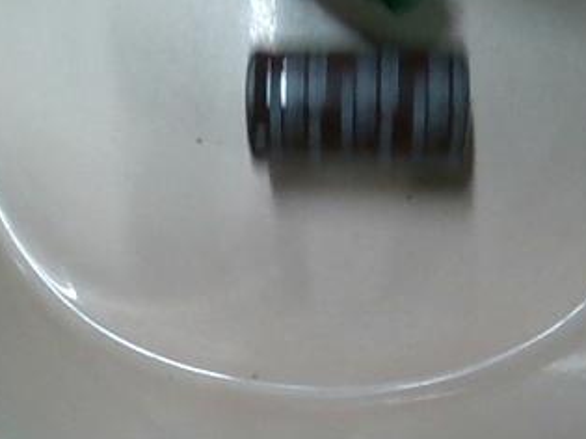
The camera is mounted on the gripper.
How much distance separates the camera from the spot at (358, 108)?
0.187 meters
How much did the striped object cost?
Can't tell from the photo
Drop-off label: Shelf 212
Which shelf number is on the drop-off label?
The label says shelf 212.
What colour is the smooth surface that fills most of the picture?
Off-white or pale beige
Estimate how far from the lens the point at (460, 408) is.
0.175 meters
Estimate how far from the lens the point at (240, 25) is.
0.204 meters
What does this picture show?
A dark, striped, cylinder-like object lies on a pale, shiny surface with a curved edge, and part of something green is at the top.
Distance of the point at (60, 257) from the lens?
0.202 meters
